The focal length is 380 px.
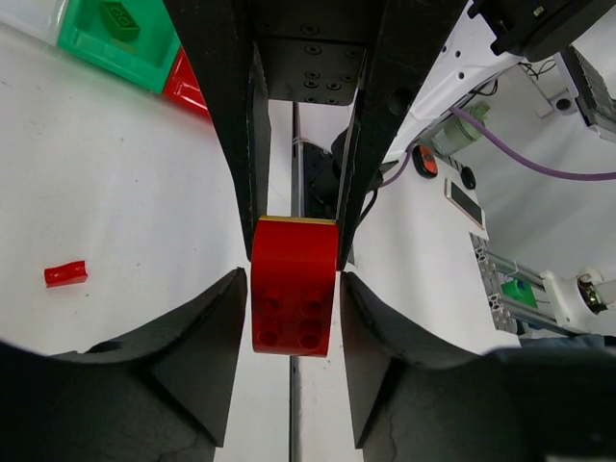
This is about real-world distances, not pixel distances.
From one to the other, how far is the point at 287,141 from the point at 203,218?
0.241 metres

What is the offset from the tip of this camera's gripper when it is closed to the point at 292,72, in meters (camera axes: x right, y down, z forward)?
(0.000, -0.084, 0.007)

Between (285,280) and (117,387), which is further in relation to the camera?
(285,280)

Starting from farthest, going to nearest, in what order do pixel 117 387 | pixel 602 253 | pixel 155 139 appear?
pixel 602 253
pixel 155 139
pixel 117 387

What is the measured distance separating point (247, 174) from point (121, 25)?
51.0 cm

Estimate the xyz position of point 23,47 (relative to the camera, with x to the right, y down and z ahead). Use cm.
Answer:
(-32.9, -21.6, 43.3)

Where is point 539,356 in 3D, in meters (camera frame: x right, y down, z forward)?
(0.021, 0.011, 0.034)

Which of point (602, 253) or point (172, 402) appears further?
point (602, 253)

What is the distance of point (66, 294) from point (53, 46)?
317 millimetres

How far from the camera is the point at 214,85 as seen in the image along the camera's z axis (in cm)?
11.9

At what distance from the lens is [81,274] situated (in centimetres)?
35.0

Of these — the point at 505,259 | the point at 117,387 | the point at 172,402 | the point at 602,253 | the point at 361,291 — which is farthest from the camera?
the point at 602,253

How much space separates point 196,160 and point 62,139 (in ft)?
0.516

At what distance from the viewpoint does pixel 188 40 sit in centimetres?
10.9

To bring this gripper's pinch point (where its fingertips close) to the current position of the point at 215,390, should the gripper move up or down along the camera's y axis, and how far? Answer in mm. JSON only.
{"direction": "down", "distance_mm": 26}

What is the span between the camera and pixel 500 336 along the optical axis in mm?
792

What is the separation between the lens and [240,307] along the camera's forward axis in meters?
0.140

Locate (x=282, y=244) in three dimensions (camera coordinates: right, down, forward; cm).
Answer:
(-0.9, 0.4, 13.9)

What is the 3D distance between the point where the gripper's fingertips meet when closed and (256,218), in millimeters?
28

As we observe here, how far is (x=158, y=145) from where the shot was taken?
485 mm

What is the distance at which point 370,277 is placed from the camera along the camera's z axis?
24.86 inches

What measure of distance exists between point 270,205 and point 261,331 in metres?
0.420

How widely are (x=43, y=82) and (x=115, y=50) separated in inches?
3.48

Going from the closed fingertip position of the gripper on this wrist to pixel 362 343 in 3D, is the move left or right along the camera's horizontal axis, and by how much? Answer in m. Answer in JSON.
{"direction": "right", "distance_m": 0.020}

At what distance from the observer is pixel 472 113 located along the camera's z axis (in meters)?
0.944

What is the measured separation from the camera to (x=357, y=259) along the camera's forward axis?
63.0cm
